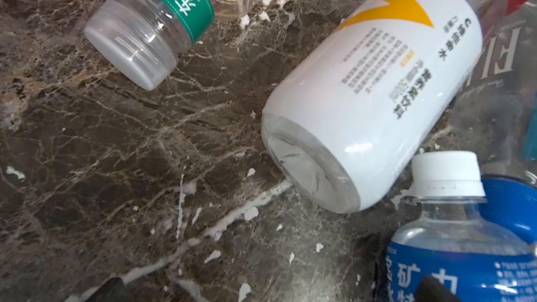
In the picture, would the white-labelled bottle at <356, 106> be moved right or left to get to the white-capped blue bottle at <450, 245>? Right
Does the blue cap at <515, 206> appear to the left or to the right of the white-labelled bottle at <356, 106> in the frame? Right
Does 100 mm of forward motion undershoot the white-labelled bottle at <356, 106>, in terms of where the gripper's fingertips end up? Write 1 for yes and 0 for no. 0
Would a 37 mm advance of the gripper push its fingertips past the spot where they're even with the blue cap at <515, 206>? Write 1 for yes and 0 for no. 0
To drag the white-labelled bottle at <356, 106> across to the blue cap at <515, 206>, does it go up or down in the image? Down
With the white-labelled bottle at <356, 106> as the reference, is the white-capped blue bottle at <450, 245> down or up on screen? Down
